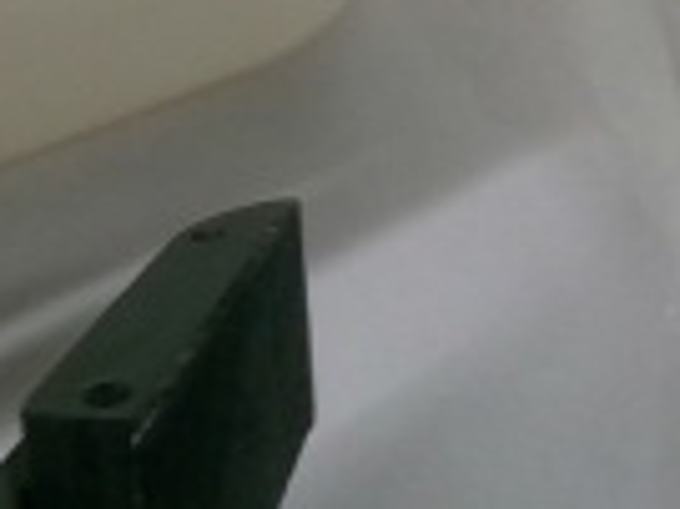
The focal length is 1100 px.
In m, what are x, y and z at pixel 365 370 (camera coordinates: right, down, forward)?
(0.004, 0.014, 0.138)

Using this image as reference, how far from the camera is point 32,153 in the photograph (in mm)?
144

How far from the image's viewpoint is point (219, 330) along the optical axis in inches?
3.17

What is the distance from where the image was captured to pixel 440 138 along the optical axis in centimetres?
15.6

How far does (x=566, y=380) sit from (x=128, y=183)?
0.06m

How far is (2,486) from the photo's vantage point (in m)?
0.07

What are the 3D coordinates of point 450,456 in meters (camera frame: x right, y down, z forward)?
(0.014, 0.024, 0.133)

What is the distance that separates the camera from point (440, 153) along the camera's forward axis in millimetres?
155

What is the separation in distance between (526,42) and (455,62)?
0.01 m

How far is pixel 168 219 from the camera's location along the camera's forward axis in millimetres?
147

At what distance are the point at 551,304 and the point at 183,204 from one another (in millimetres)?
50

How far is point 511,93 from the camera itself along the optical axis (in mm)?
161

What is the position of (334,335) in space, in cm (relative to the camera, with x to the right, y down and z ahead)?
(0.0, 1.0, 14.0)

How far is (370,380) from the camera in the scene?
137 mm

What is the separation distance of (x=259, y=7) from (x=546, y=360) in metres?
0.06

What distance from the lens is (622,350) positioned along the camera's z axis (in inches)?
5.54

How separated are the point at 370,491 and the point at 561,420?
25mm

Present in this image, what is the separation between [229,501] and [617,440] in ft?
0.22
